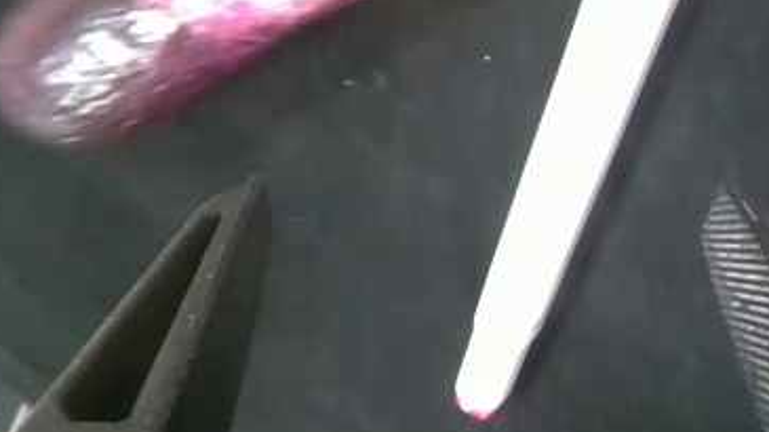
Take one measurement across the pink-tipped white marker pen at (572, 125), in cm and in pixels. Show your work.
Real size ≈ 1.6 cm
Edge pixels: (543, 114), (618, 143)
Size in the image = sqrt((618 - 543)^2 + (143 - 114)^2) = 80 px
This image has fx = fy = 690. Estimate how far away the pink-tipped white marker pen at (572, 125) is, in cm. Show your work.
Distance from the camera = focal length * real size / size in the image = 690 * 1.6 / 80 = 13.8 cm
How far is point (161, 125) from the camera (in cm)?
21.0
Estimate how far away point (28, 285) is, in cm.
30.1
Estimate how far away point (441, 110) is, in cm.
16.0
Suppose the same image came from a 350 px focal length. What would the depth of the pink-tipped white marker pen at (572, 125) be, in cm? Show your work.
Distance from the camera = focal length * real size / size in the image = 350 * 1.6 / 80 = 7.0 cm
